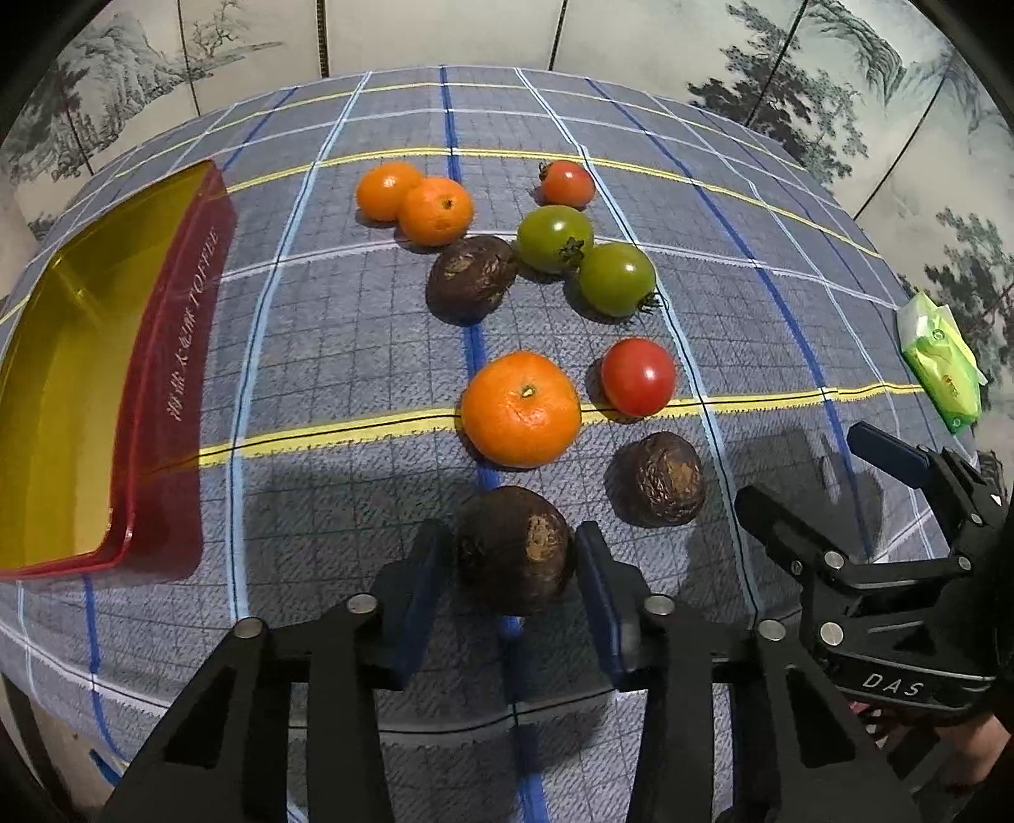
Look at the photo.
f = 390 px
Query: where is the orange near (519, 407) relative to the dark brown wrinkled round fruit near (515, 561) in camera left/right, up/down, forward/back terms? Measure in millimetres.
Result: Right 1 mm, up 43 mm, forward 17 mm
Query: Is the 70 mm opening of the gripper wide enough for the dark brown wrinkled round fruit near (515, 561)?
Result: Yep
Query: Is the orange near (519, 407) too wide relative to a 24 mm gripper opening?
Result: Yep
